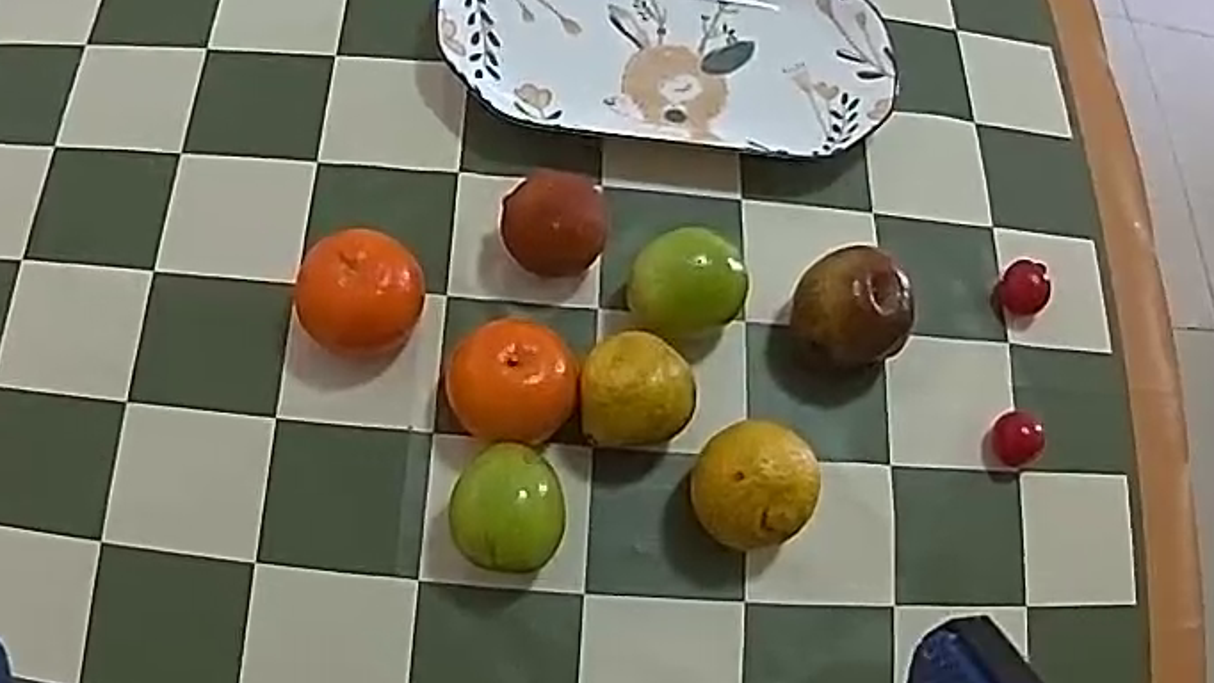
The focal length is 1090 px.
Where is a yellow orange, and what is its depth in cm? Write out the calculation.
Pixel: (755, 482)
Edge pixels: (707, 534), (802, 438)
Span in pixels = √((802 − 707)² + (534 − 438)²) = 135 px
True span ≈ 6.4 cm
Depth = focal length × true span ÷ span in pixels = 1090 × 6.4 ÷ 135 = 51.7 cm
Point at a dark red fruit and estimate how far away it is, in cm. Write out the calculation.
Pixel: (556, 224)
Edge pixels: (499, 224), (609, 224)
Span in pixels = 609 − 499 = 110 px
True span ≈ 5.6 cm
Depth = focal length × true span ÷ span in pixels = 1090 × 5.6 ÷ 110 = 55.5 cm
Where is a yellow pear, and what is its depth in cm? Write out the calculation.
Pixel: (639, 390)
Edge pixels: (637, 329), (637, 449)
Span in pixels = 449 − 329 = 120 px
True span ≈ 5.7 cm
Depth = focal length × true span ÷ span in pixels = 1090 × 5.7 ÷ 120 = 51.8 cm
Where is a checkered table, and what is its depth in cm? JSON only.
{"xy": [271, 96], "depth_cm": 63.9}
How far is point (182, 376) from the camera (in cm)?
56.6
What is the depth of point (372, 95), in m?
0.64
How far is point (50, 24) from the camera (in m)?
0.67
